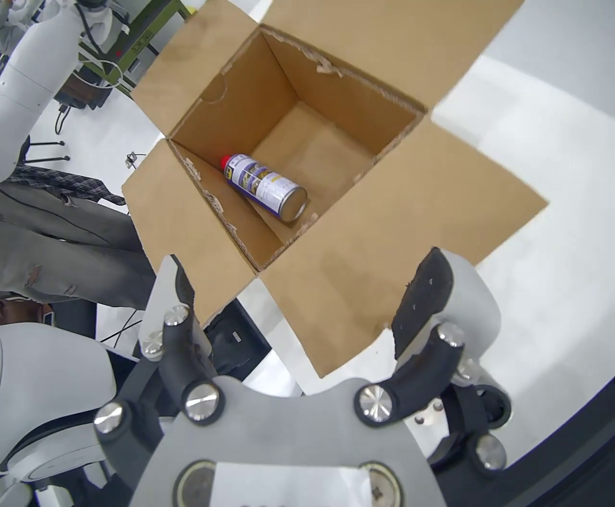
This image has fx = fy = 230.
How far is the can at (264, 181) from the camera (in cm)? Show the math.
Real size ~ 5.8 cm
Opposite edges: (253, 200), (271, 171)
Size in the image = sqrt((271 - 253)**2 + (200 - 171)**2) = 34 px
Distance = focal length * real size / size in the image = 230 * 5.8 / 34 = 39.2 cm
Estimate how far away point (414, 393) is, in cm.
6.1
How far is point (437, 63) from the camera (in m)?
0.194
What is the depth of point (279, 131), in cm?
46.7
